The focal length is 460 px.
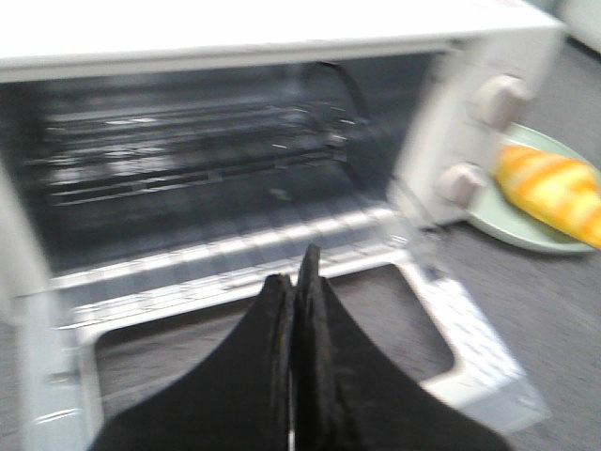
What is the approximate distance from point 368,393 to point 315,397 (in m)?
0.014

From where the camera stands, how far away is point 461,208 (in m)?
0.381

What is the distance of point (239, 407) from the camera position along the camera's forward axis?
61 millimetres

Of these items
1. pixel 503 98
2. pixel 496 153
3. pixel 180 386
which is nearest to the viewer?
pixel 180 386

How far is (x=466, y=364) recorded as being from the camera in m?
0.302

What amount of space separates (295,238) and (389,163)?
102 mm

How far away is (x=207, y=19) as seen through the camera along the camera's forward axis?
8.81 inches

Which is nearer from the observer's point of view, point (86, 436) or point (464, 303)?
point (86, 436)

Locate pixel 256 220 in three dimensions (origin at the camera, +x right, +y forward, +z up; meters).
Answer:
(-0.035, 0.366, -0.012)

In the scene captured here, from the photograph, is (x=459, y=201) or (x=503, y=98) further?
(x=459, y=201)

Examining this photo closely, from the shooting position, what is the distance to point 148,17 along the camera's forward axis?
21.6cm

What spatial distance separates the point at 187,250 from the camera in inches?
12.83

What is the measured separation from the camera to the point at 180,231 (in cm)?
34.2

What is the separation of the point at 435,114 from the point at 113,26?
20.5 cm

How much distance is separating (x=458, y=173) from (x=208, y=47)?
219mm

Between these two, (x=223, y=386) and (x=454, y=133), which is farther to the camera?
(x=454, y=133)

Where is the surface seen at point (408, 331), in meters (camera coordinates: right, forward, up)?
(0.081, 0.351, -0.096)

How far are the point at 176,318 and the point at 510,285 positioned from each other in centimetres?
27.9

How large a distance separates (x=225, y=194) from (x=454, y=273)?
8.22 inches

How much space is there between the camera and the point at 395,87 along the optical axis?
34.6 centimetres

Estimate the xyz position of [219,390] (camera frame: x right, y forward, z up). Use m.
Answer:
(-0.012, 0.066, -0.026)

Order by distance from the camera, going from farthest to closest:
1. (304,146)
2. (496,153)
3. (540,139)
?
(540,139), (304,146), (496,153)

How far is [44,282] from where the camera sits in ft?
0.926
